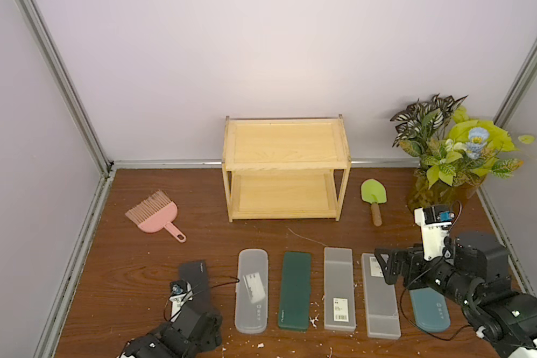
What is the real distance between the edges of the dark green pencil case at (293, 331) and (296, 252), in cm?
19.9
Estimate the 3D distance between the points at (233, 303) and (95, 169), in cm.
66.3
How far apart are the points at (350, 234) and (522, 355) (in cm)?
60.3
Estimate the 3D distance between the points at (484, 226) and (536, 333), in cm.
66.2
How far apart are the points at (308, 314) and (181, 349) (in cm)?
34.8
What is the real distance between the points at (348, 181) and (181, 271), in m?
0.474
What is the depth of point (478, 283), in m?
0.542
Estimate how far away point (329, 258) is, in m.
1.001
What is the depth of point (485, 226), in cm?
109.4
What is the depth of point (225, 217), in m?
1.080
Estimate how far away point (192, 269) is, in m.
0.976
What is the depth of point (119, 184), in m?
1.203
